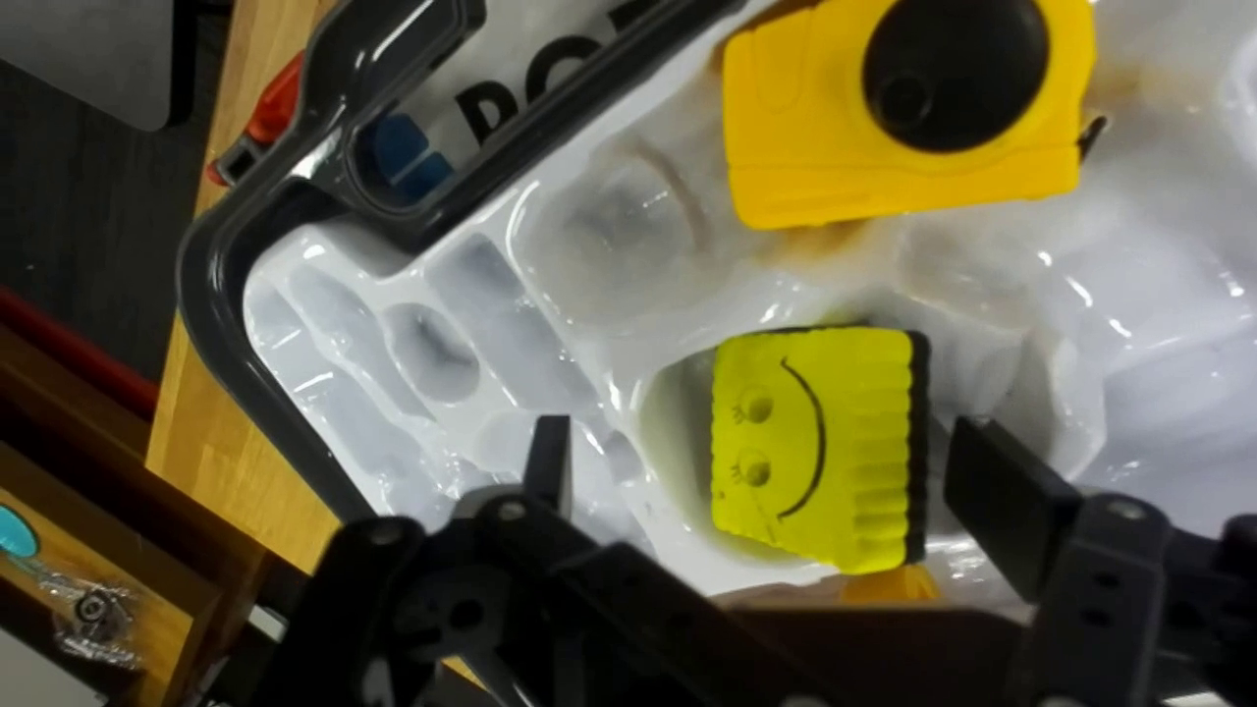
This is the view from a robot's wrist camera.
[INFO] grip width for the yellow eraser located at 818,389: 45 mm.
